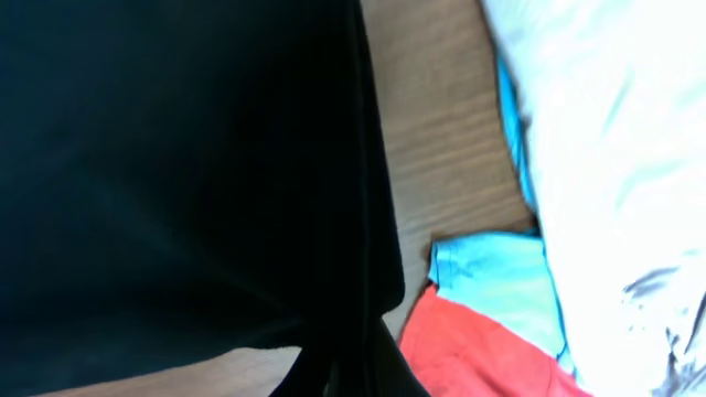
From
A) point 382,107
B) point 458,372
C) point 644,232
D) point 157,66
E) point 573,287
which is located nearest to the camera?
point 157,66

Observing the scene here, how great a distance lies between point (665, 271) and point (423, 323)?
16.8cm

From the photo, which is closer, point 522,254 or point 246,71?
point 246,71

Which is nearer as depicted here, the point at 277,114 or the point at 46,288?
the point at 277,114

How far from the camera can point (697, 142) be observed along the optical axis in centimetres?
20.2

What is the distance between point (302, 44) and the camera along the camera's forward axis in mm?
175

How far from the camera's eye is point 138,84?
0.569 feet

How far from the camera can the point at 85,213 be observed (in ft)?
0.638

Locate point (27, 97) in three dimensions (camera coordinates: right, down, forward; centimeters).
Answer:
(-15.7, -4.8, 17.3)

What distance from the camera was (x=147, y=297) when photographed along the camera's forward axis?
0.723ft

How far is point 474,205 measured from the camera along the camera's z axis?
0.772ft

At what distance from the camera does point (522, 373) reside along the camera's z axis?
0.310 metres

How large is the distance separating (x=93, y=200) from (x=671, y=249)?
353mm

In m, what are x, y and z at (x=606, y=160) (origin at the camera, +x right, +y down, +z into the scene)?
(0.147, -0.021, 0.203)

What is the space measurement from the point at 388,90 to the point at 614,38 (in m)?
0.116

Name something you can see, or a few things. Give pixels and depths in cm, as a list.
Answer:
- black cloth [177, 165]: 19.1 cm

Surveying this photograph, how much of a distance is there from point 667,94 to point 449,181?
0.401 feet

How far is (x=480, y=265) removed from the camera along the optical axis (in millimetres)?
244
